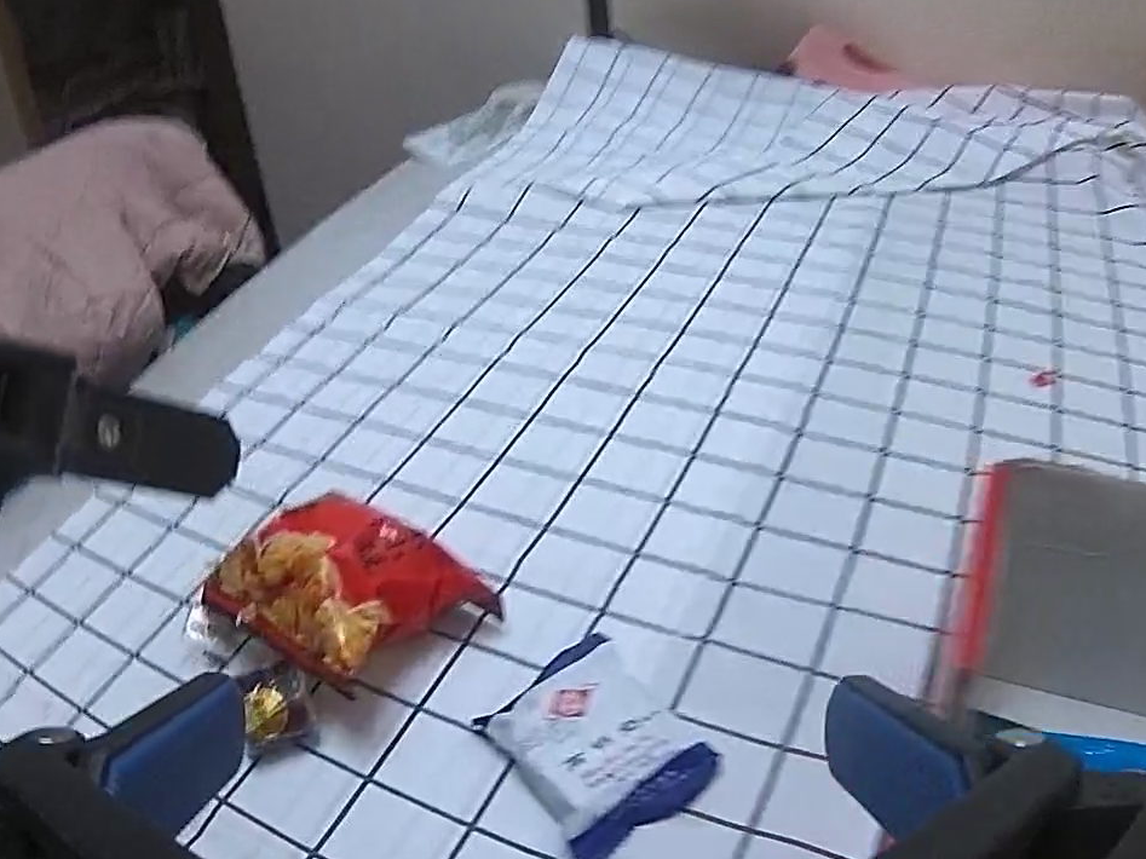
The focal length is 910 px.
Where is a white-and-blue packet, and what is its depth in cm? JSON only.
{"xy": [606, 751], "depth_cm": 31.5}
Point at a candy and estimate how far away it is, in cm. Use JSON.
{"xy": [272, 709], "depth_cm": 33.3}
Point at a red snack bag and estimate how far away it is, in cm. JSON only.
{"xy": [341, 587], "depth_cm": 33.6}
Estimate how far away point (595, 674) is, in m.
0.341
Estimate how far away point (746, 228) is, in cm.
66.1
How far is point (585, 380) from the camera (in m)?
0.523
